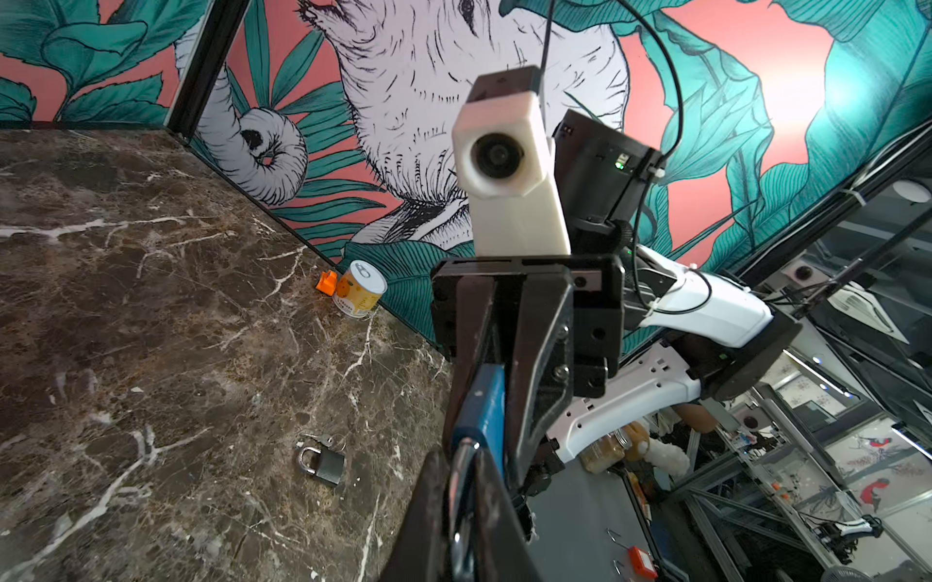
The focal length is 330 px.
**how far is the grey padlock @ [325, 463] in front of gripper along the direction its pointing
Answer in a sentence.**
Projected onto the approach axis, the distance from the fingertips to the grey padlock @ [325, 463] comes to 180 mm.

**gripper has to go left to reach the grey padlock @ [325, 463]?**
Yes

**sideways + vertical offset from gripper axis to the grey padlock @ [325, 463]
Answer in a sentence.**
To line the gripper up with the grey padlock @ [325, 463] in its own frame, it should move 142 mm to the left and 246 mm down.

